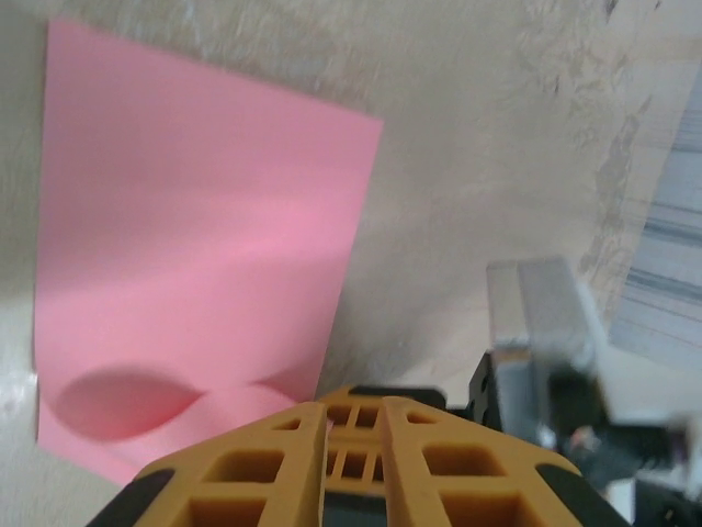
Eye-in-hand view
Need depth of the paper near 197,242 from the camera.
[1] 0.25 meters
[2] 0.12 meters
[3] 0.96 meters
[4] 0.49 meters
2
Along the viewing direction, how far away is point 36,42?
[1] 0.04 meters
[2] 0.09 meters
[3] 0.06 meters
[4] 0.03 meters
2
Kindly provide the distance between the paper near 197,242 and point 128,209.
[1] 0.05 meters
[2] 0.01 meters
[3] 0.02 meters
3
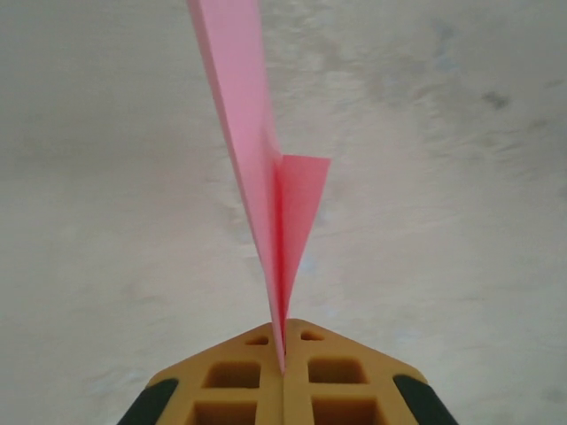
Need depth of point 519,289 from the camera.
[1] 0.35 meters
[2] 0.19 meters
1
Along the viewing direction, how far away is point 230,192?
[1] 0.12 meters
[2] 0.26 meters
2
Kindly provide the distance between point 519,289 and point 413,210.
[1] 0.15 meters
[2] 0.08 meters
1
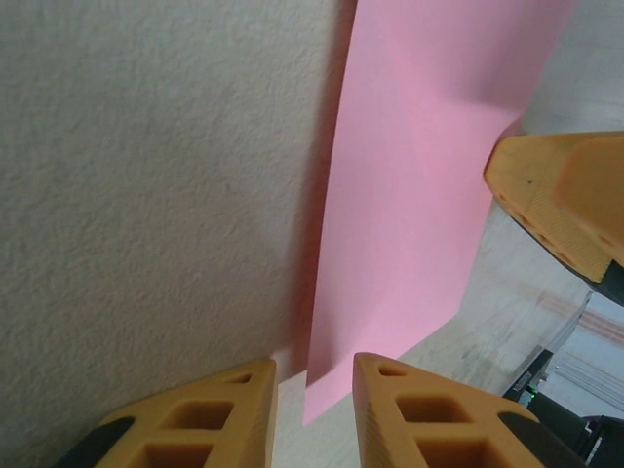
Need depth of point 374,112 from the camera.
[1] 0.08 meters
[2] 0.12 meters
1
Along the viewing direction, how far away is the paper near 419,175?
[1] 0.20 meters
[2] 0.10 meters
2
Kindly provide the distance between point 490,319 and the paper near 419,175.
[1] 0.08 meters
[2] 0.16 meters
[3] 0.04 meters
2
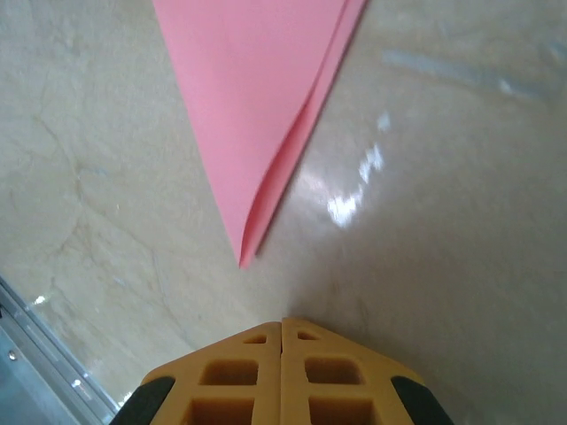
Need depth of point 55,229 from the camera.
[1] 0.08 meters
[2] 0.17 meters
2
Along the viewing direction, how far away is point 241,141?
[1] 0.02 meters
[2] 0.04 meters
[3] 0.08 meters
3
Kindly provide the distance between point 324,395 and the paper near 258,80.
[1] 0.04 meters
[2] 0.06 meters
2
